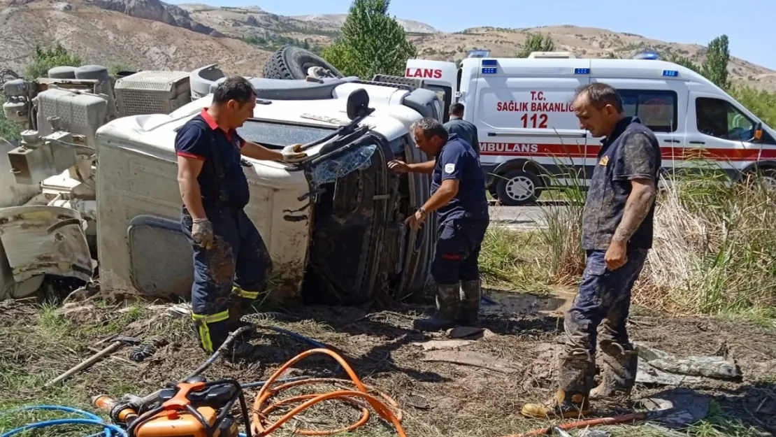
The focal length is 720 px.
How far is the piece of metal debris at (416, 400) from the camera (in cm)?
379.3
